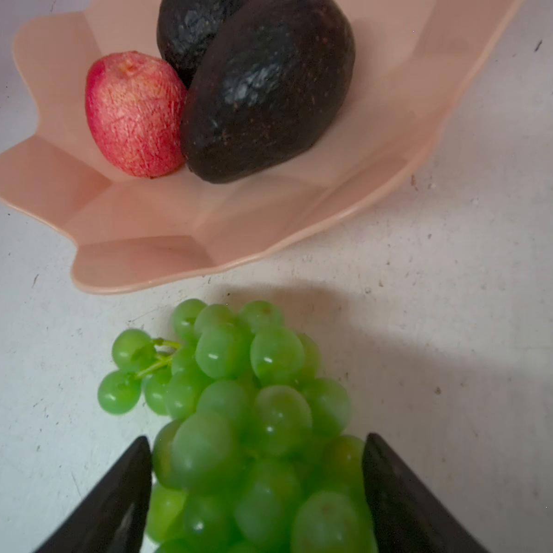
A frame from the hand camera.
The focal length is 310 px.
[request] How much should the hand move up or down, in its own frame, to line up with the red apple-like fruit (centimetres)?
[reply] 9.4 cm up
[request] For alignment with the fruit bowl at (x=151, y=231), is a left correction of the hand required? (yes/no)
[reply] yes
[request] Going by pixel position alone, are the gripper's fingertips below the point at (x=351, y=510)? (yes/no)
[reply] no
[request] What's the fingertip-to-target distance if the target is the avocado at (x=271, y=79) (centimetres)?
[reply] 12.8 cm
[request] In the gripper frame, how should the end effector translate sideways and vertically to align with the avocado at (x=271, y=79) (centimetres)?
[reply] 0.9 cm right; 9.7 cm up
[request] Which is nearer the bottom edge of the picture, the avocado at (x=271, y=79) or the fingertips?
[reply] the fingertips
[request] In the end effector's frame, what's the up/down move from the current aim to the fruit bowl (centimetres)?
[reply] 3.6 cm up
